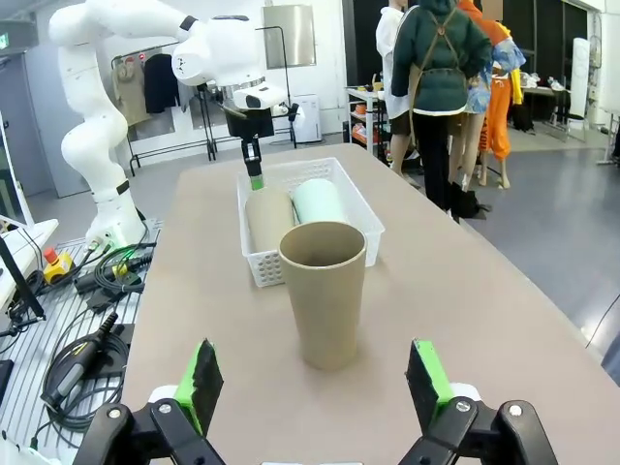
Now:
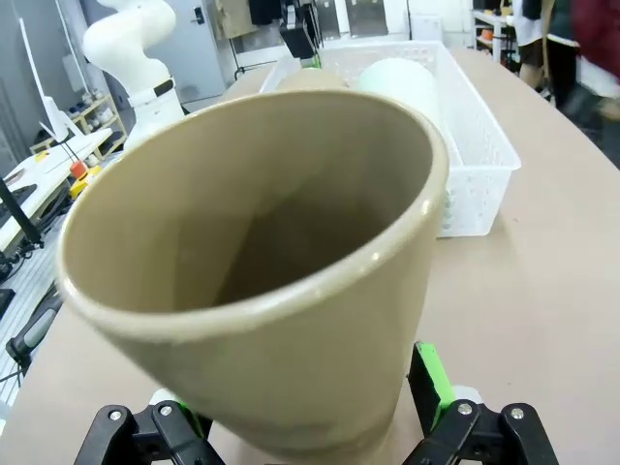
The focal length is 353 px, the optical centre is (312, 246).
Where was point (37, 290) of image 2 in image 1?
[37, 360]
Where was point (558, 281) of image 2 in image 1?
[413, 279]
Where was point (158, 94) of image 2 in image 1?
[119, 192]
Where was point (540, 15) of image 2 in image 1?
[407, 91]
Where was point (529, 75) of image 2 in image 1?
[399, 143]
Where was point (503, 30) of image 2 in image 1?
[374, 104]
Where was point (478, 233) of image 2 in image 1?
[368, 265]
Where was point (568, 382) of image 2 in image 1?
[425, 316]
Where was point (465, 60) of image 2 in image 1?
[348, 157]
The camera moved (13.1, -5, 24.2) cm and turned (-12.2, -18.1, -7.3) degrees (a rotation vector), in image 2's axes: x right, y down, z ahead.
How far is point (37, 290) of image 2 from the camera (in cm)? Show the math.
In image 1: (37, 360)
Lens distortion: too large to triangulate
Depth by eye ≈ 53.9 cm
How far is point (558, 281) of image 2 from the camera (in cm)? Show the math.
In image 1: (413, 279)
Lens distortion: too large to triangulate
Depth by eye ≈ 21.0 cm
